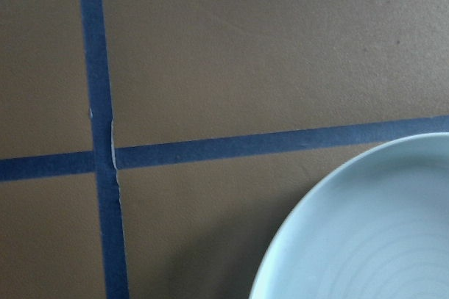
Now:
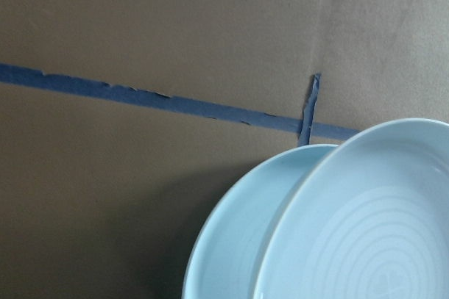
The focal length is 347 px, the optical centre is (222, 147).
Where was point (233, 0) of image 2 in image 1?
out of view
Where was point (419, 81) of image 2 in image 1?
out of view
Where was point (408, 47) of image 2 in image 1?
out of view
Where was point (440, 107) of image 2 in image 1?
out of view
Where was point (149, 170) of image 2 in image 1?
out of view
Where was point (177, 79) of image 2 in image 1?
out of view
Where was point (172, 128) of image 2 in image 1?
out of view
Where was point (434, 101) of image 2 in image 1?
out of view
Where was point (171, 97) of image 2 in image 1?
out of view
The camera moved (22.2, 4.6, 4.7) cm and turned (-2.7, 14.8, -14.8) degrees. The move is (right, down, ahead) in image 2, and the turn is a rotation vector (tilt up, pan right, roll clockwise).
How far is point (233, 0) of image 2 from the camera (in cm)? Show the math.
Match in image 1: out of view, so can't triangulate
Depth: about 21.3 cm
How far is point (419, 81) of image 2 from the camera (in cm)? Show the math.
Match in image 1: out of view, so can't triangulate
Depth: about 27.2 cm
